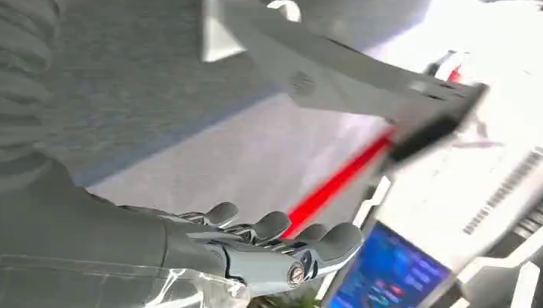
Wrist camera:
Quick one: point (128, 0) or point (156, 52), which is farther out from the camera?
Point (156, 52)
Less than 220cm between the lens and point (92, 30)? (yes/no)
Yes
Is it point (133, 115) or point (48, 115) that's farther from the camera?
Point (133, 115)
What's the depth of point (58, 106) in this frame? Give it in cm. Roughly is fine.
~104cm
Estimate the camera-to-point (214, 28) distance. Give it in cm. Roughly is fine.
~140cm
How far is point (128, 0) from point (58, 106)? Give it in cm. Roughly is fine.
~41cm
